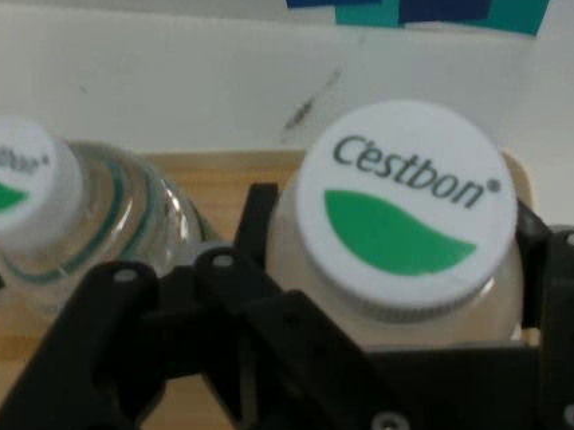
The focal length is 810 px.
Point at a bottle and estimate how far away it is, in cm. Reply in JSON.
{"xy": [393, 220], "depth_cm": 14.5}
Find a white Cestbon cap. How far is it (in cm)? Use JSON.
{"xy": [12, 186], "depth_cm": 19.6}
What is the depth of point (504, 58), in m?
0.40
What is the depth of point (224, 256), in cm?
14.7
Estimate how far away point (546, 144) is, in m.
0.38
